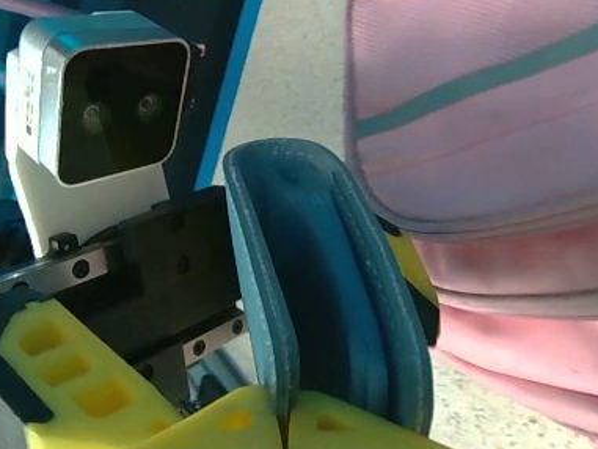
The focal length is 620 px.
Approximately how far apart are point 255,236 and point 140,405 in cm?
5.1

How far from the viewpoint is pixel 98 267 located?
0.19 metres

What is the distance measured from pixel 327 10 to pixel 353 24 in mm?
314

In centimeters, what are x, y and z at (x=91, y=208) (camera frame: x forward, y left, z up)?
(19.5, 6.7, 0.5)

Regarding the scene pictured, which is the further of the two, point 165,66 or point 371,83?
point 371,83

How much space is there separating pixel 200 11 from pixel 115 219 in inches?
25.40

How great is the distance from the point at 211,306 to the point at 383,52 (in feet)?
0.47

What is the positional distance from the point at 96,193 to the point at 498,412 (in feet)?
0.87

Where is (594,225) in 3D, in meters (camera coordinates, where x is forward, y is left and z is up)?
(0.195, -0.092, 0.000)

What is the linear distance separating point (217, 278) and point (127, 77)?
80 millimetres

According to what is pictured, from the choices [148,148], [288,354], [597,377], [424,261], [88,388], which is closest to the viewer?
[288,354]

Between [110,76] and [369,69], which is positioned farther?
[369,69]

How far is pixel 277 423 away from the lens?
80 millimetres

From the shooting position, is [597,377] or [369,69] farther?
[369,69]

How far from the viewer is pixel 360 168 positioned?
28.2 centimetres

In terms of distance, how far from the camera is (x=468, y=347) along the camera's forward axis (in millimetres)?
259

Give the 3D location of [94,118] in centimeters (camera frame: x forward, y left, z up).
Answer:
(16.6, 5.6, 2.9)

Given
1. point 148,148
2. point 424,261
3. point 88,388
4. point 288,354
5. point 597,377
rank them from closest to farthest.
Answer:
point 288,354
point 88,388
point 148,148
point 597,377
point 424,261

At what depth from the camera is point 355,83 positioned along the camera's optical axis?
0.957ft

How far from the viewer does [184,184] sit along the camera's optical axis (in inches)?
33.09

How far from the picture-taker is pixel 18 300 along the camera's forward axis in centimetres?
14.8

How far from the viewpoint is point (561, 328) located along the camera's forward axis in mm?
223

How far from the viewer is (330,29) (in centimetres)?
58.2
